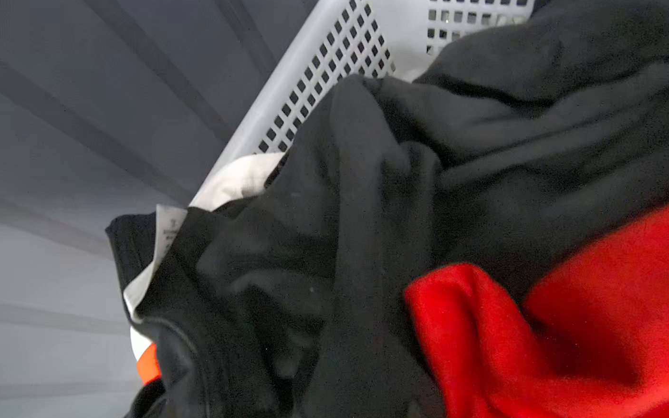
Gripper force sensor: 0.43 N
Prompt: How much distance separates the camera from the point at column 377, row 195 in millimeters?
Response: 126

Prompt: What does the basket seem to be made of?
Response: It seems to be made of plastic.

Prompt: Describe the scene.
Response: A pale plastic basket with small holes in its sides holds a loose pile of clothes or other fabric. Most of the fabric is black or dark grey, with a bright red piece at the lower right and bits of white and orange at the left. Behind the basket is a grey surface with darker stripes.

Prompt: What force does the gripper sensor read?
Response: The gripper force sensor reads 0.43 N.

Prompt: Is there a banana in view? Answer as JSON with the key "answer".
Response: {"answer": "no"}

